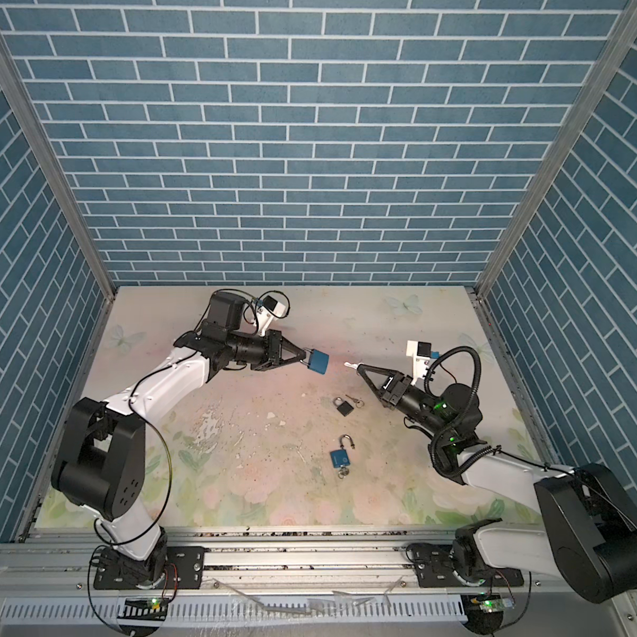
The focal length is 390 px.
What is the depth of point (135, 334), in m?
1.129
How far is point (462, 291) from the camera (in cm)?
125.0
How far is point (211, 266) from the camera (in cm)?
120.5
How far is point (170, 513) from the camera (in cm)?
82.3
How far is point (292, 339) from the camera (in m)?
1.115
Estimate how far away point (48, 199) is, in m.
0.953
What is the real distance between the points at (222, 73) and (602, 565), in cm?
97.8
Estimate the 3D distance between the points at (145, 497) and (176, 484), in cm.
6.8
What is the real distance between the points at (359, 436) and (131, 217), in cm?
82.4
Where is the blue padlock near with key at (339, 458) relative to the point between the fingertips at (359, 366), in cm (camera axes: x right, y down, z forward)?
-2.7, 21.7, 8.5
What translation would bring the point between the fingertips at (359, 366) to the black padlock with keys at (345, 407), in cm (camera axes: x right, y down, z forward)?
0.0, 12.1, 17.8
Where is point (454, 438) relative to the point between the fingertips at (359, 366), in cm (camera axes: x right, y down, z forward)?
14.2, 11.2, -11.7
